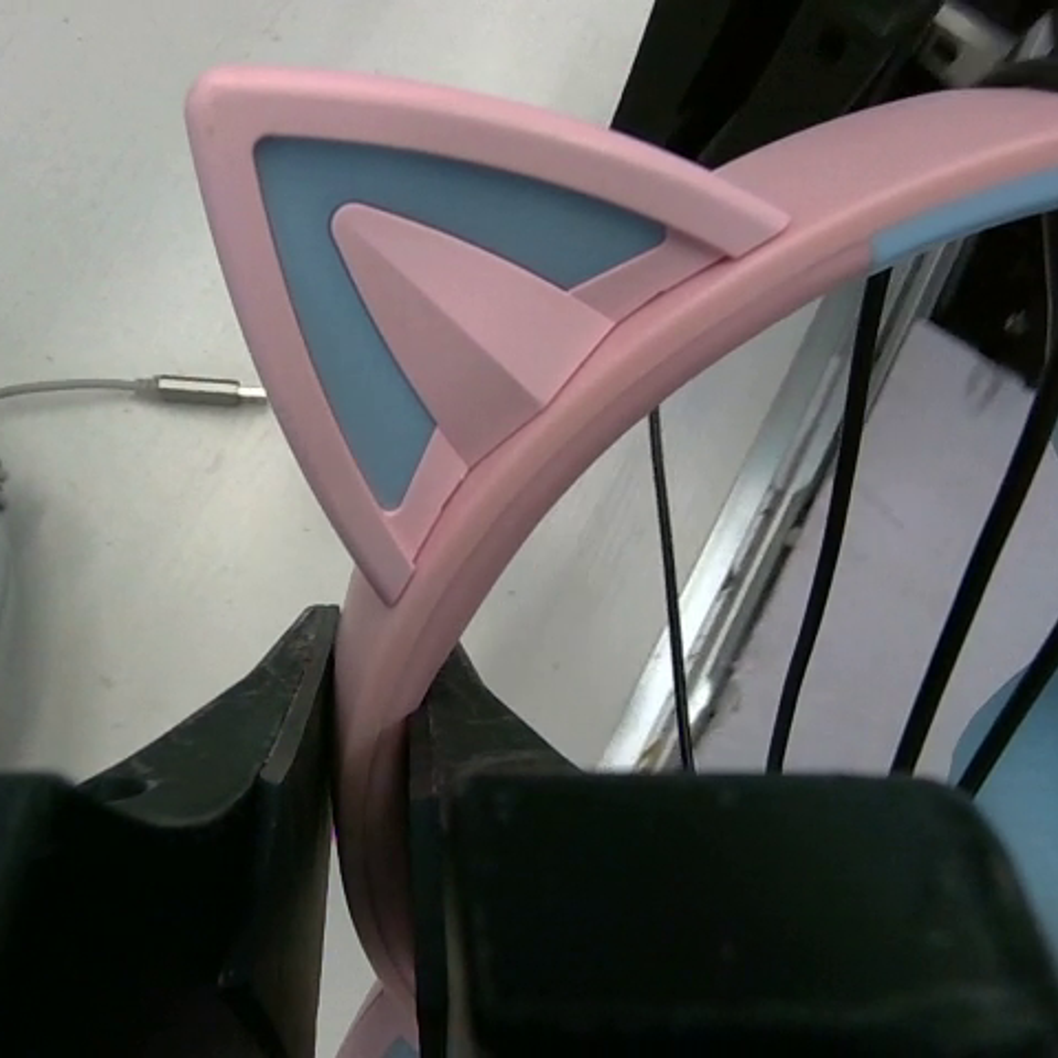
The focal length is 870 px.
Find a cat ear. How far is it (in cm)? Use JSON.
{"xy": [428, 309], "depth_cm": 8.4}
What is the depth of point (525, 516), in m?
0.09
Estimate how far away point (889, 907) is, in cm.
3.1
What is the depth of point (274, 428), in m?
0.38
